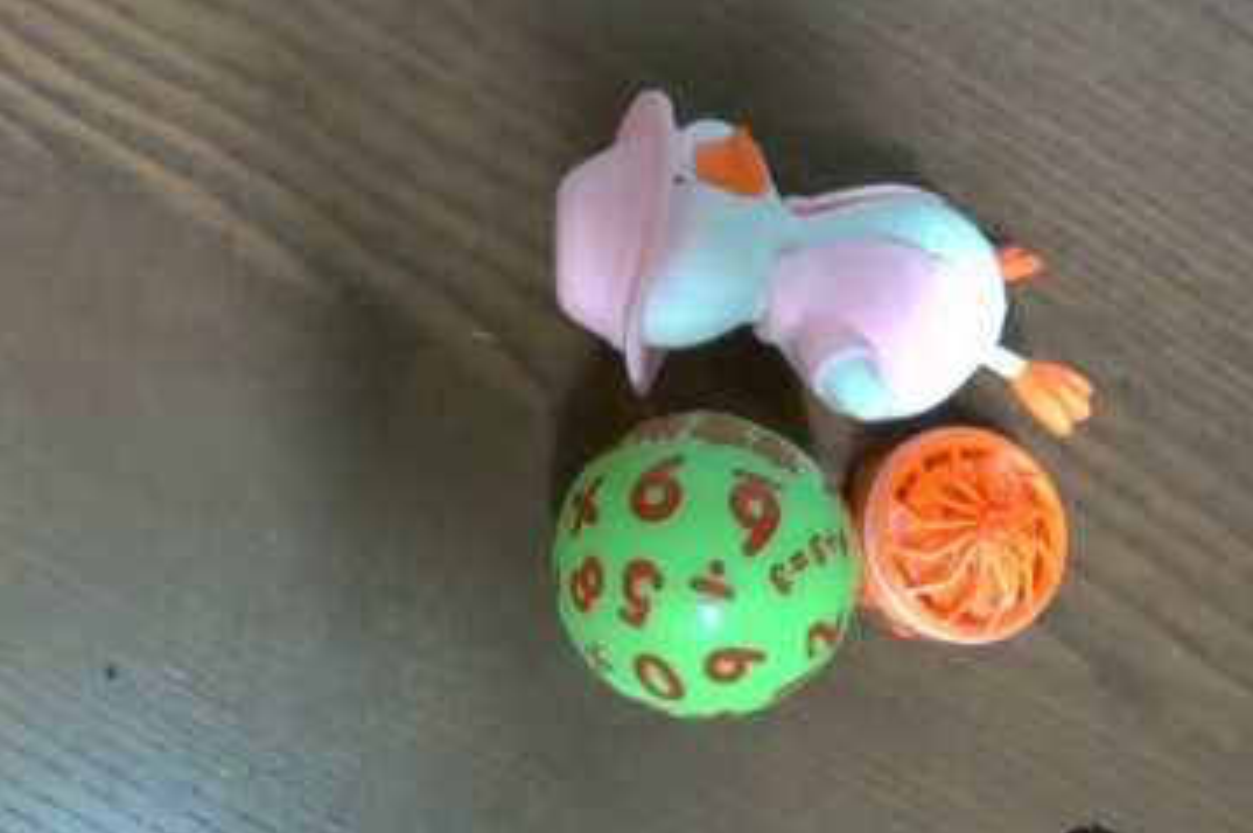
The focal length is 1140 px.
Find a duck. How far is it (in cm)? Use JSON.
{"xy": [859, 274], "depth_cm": 25.0}
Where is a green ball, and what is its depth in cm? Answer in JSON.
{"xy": [708, 558], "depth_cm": 22.0}
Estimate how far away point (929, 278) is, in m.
0.249
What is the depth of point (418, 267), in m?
0.286
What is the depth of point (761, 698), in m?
0.234
